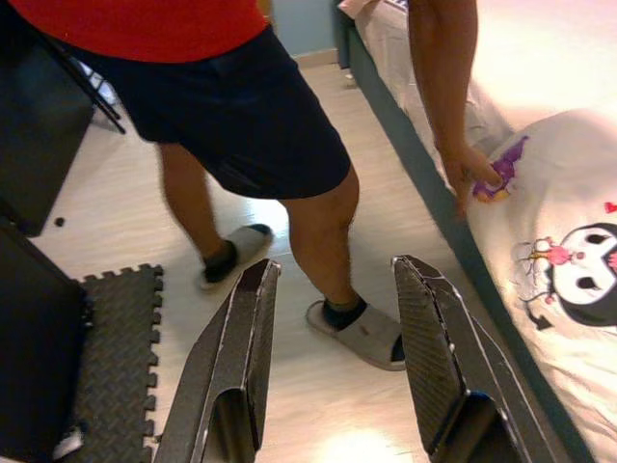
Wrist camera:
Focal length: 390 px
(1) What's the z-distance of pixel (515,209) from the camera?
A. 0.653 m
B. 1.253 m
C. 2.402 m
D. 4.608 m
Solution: A.
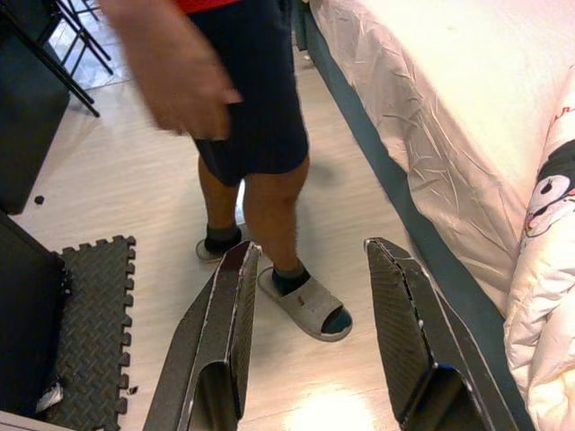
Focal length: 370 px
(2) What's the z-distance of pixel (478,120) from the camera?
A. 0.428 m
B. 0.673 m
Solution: B.
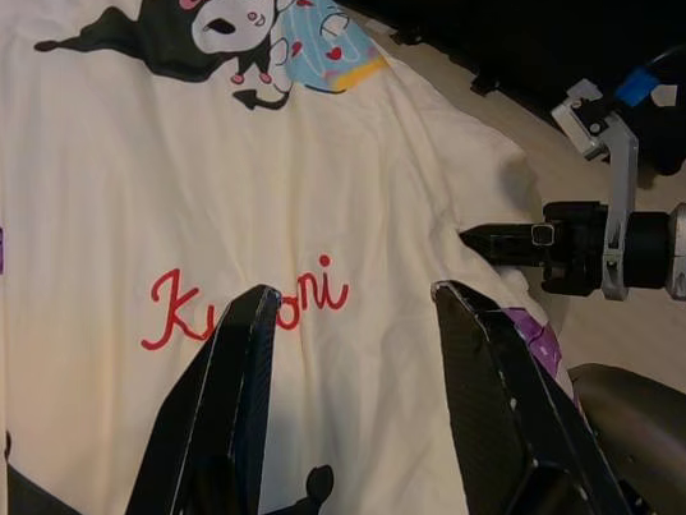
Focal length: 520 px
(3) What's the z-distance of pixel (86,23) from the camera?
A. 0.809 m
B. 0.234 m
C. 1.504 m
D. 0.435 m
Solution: D.
